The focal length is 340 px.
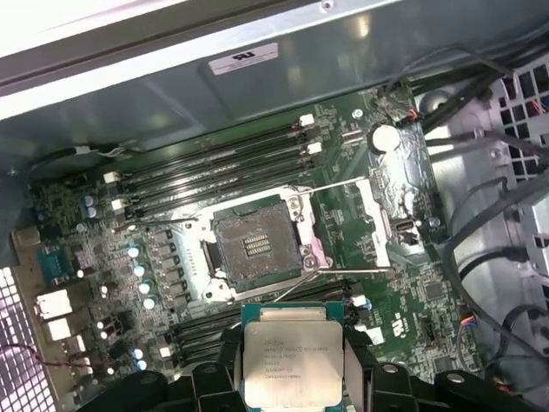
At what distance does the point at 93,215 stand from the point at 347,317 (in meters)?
0.21

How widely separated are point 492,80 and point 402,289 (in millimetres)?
173

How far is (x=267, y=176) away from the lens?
262 mm

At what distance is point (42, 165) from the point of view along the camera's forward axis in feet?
0.70

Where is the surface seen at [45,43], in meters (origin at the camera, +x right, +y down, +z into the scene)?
(-0.077, -0.054, 0.115)

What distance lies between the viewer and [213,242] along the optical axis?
26.4 centimetres

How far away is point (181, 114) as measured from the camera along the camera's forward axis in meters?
0.20

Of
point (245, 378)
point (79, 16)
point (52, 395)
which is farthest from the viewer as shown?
point (79, 16)

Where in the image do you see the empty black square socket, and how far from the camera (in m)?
(253,237), 0.262 m

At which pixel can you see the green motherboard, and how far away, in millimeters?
[412,303], 266 millimeters

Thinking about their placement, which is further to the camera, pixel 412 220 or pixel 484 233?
pixel 484 233

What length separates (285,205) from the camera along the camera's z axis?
0.26 meters

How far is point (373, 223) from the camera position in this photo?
262 mm

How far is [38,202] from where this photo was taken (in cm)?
26.8

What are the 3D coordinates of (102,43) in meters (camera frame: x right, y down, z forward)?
(-0.057, -0.054, 0.114)

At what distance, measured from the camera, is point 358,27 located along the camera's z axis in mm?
146

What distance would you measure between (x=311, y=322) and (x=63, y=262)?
0.722ft

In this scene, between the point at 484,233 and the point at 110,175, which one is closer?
the point at 110,175

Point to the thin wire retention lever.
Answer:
[300,282]

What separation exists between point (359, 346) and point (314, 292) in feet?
0.44
